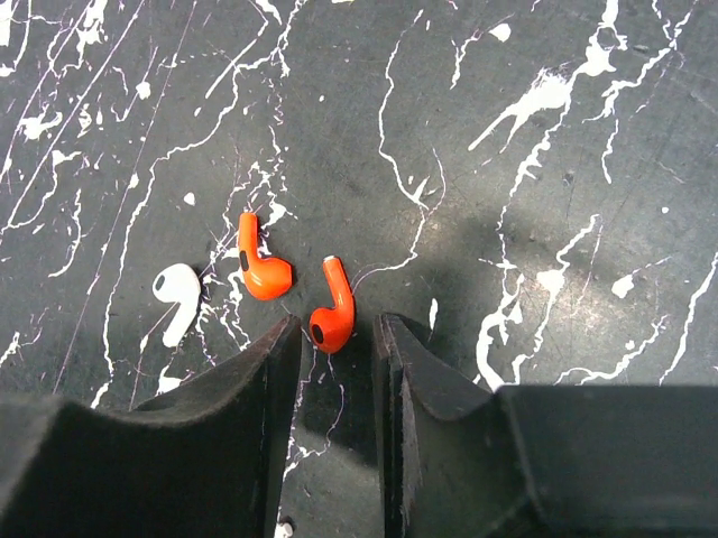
Depth of the point at (256, 228) from the viewer? Report lengths in centimetres. No need to be exact. Number only. Answer: 16
How far back from the lens is the point at (557, 335)? Report lengths in centimetres. No need to be exact. Number only. Answer: 14
Is it more than 10cm from the camera to the point at (394, 216)? Answer: Yep.
Determine the distance from the point at (394, 50) to the point at (42, 306). Report lengths in centimetres. No need to be exact. Number only. Answer: 18
I need to know: is the point at (650, 323) over 30cm from the camera? Answer: Nope.
